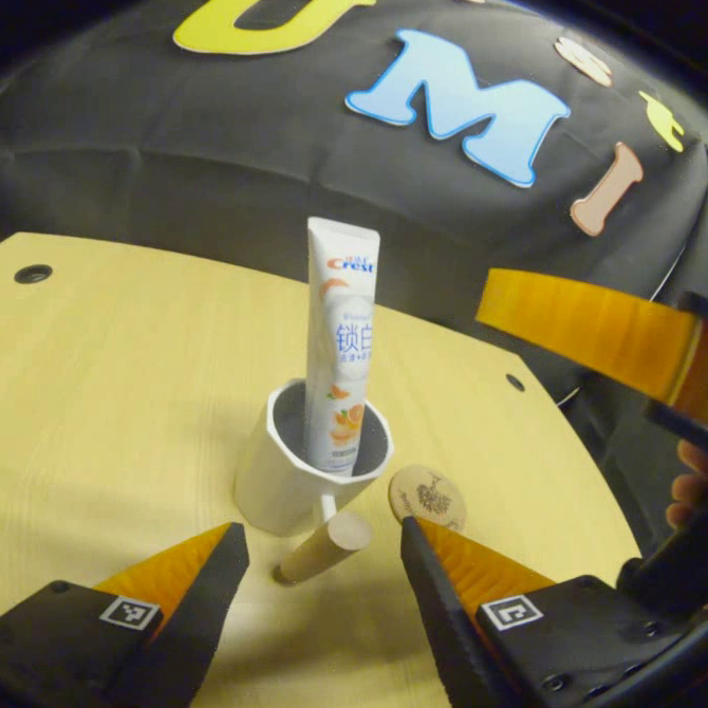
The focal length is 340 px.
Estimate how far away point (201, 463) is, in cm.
26.8
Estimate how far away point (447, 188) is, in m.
0.493
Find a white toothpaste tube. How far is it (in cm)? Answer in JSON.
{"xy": [345, 246], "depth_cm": 15.8}
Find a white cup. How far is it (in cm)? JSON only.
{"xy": [289, 495], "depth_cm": 19.4}
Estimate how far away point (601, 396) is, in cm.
64.4
